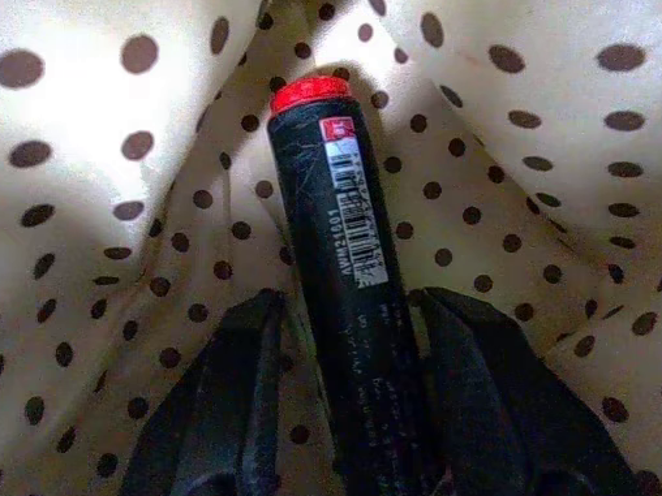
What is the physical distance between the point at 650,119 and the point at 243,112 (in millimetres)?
77

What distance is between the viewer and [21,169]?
6.7 cm

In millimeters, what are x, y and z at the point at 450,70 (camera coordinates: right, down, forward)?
(20, -30, 88)

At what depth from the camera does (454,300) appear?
94 mm

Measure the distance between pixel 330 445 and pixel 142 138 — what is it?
0.234ft

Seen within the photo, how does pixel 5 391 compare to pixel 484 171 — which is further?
pixel 484 171

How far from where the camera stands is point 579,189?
8.7 centimetres

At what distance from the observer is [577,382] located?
89mm

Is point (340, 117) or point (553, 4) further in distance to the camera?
point (340, 117)

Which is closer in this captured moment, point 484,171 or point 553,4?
point 553,4

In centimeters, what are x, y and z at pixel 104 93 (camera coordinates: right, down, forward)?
(-3.0, -2.1, 6.9)

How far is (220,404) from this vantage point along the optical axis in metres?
0.07

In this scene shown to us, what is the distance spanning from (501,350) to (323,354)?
0.03 metres

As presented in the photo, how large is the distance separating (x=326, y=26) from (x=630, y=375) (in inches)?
3.69

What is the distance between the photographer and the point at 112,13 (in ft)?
0.21

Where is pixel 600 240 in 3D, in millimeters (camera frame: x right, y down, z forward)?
(51, -1, 98)

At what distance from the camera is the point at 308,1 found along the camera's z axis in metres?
0.12

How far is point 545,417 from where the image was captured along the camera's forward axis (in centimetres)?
6.6

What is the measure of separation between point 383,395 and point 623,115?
0.06 m

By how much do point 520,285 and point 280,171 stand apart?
0.186 ft

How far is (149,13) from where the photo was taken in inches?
2.61
